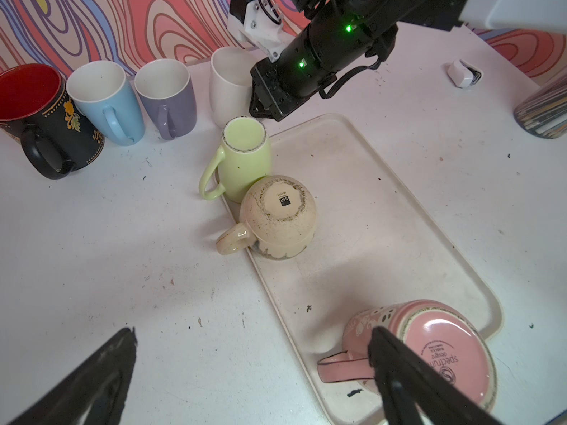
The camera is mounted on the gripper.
TCP centering move for the white mug at [232, 92] (mm; use signs: + is left and up): (+25, +68)
fingertips to the cream mug at [275, 227] along approach axis (mm): 171
the green mug at [241, 160] from fingertips, gripper axes (mm; count left and up and forward as positive): (+10, +1, +231)
fingertips to the pink ghost-print mug at [430, 327] along approach axis (mm): 77
TCP to the white mug at [232, 92] along tool axis (mm): 333
